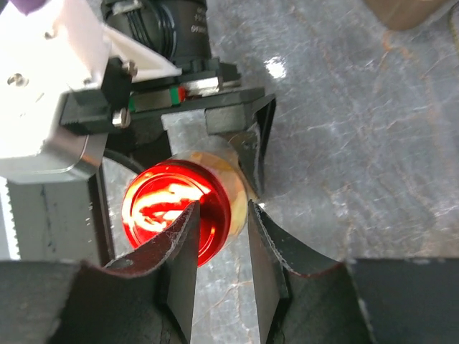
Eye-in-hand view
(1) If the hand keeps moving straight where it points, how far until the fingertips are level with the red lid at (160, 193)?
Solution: About 1.2 cm
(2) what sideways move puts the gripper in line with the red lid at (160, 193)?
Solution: Left 3.6 cm
